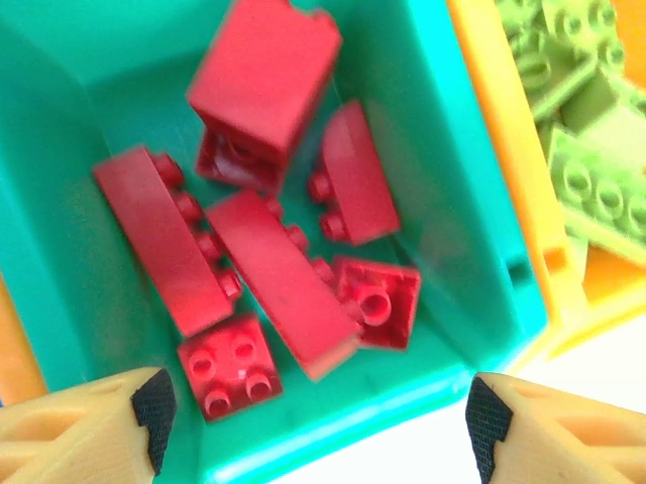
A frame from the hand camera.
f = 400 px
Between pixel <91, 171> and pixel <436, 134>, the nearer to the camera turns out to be pixel <436, 134>.
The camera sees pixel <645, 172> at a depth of 0.154 metres.
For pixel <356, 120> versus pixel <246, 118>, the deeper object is pixel <356, 120>.
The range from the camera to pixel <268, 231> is 0.137 metres.
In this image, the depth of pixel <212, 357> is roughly 0.147 metres.
